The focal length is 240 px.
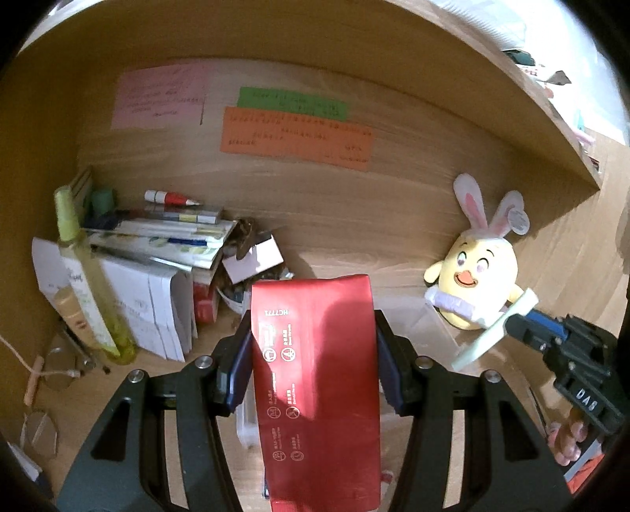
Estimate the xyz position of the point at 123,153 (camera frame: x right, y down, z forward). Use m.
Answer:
(-0.275, -0.144, 0.243)

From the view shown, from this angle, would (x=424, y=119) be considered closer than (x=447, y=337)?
No

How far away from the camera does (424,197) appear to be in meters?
0.373

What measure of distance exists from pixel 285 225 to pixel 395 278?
24.4 cm

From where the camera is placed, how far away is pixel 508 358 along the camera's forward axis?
321 mm

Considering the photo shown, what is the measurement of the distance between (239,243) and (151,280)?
0.117 metres

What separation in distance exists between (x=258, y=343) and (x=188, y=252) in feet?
0.536

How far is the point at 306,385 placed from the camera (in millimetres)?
88

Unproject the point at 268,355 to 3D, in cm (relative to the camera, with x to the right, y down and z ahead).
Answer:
(-1.9, 4.2, 9.3)

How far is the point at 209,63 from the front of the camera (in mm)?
212

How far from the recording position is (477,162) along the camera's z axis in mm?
345

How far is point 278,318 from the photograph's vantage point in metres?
0.098

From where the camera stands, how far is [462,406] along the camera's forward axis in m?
0.061

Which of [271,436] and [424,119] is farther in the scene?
[424,119]

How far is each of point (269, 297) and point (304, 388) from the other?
42mm

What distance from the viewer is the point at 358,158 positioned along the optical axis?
0.322 metres

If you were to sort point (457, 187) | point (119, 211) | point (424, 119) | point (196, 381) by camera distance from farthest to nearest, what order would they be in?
point (457, 187), point (424, 119), point (119, 211), point (196, 381)

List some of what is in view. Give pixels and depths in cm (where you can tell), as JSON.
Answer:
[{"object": "flat red packet", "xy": [315, 374], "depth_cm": 9.0}, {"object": "tube", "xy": [492, 331], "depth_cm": 14.8}, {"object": "tall yellow-green bottle", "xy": [87, 284]}, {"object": "clear plastic bin", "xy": [429, 327]}]
